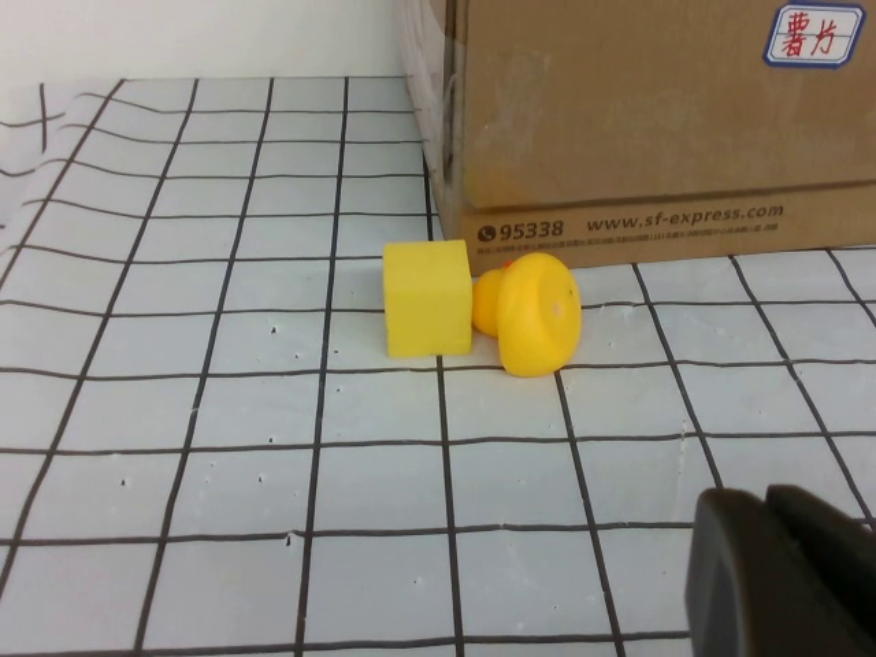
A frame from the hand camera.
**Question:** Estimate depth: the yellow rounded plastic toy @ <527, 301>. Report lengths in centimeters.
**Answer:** 31.9 cm

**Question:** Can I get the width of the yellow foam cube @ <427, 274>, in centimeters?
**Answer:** 3.5 cm

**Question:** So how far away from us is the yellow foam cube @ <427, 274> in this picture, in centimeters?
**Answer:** 33.3 cm

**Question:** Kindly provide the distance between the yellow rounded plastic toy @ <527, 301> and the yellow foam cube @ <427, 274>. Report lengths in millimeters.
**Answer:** 43 mm

